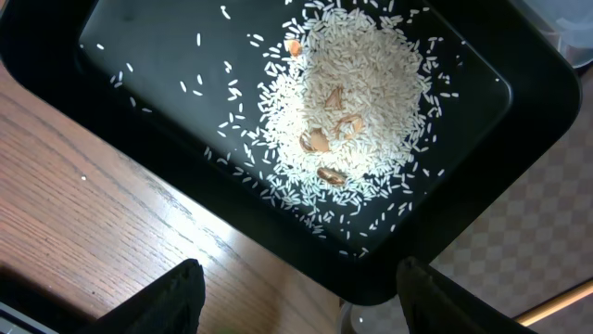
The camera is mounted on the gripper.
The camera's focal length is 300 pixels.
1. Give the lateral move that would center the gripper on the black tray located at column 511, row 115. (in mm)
143 mm to the right
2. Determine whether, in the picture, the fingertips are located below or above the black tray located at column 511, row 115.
below
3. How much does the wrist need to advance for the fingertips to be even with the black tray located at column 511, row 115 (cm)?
12.5 cm
